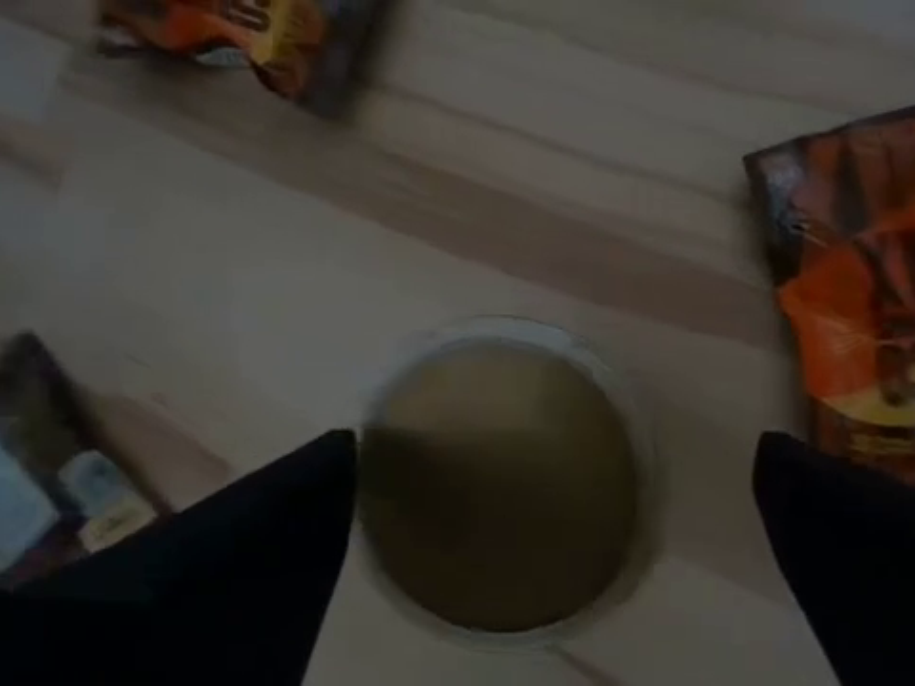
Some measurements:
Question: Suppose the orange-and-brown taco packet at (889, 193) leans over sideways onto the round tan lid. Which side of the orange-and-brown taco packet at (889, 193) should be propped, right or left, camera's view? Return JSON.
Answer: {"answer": "left"}

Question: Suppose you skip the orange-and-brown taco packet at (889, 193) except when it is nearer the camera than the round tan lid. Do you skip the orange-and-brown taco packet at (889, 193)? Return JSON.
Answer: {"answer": "yes"}

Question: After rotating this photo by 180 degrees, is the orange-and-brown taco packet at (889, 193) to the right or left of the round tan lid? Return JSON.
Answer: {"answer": "left"}

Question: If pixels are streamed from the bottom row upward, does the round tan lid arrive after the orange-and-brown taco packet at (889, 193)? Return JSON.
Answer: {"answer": "no"}

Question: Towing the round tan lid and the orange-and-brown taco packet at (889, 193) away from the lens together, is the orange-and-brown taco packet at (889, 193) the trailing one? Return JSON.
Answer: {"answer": "no"}

